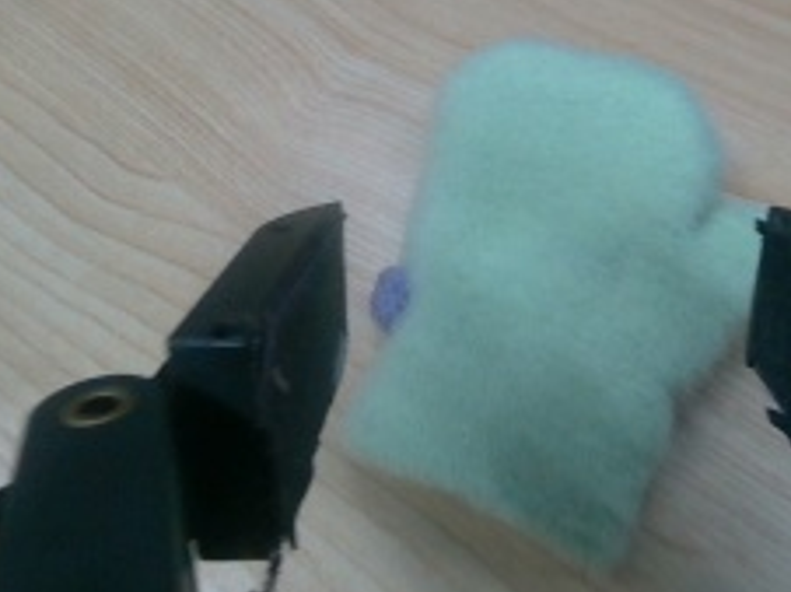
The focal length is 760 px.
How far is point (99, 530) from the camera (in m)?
0.054
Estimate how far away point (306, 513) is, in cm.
15.6
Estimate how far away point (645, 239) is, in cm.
16.4
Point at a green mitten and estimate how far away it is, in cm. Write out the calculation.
Position in the image: (582, 253)
Endpoints: (408, 253), (727, 345)
Span in pixels = √((727 - 408)² + (345 - 253)²) = 332 px
Real span ≈ 7.0 cm
Distance from the camera = focal length × real span / span in pixels = 760 × 7.0 / 332 = 16.0 cm
